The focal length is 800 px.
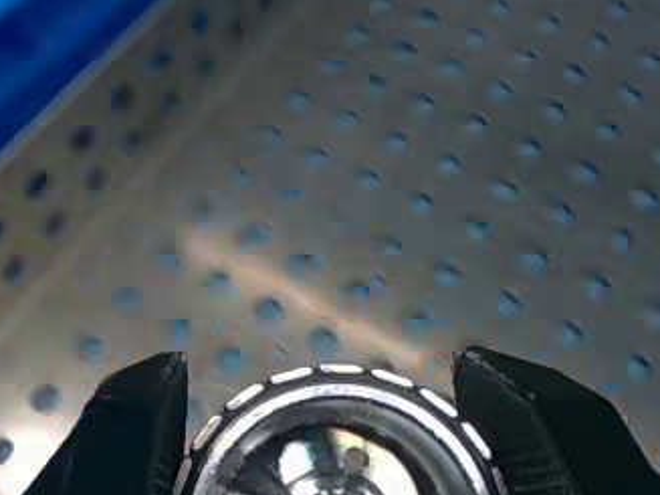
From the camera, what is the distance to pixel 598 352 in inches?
7.76

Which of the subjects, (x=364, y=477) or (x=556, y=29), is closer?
(x=364, y=477)

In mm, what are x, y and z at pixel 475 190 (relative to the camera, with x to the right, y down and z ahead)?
(38, -15, 222)

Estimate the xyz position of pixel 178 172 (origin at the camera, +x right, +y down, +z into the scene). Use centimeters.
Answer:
(-4.2, -2.1, 21.8)

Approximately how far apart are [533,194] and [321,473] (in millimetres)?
153

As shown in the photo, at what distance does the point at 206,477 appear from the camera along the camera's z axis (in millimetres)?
82

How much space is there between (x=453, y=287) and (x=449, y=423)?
121 mm

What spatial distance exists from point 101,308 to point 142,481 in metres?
0.132

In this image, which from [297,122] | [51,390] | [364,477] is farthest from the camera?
[297,122]

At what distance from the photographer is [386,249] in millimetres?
210

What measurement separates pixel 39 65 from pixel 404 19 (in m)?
0.118

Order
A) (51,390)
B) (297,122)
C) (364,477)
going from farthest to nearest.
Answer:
(297,122)
(51,390)
(364,477)

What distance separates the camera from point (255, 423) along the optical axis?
8.4 centimetres

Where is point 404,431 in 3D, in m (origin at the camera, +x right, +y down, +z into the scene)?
(0.008, 0.020, 0.085)

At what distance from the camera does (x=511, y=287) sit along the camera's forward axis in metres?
0.206

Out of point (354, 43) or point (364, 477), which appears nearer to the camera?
point (364, 477)

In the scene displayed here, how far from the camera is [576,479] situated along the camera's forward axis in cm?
7.2

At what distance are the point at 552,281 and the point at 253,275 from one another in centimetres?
7.5

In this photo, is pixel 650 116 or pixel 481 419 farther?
pixel 650 116

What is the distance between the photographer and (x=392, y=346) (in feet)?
0.641

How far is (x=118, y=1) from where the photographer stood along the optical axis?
20.3cm

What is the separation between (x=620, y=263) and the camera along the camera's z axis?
21.1 centimetres

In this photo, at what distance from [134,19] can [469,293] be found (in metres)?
0.115
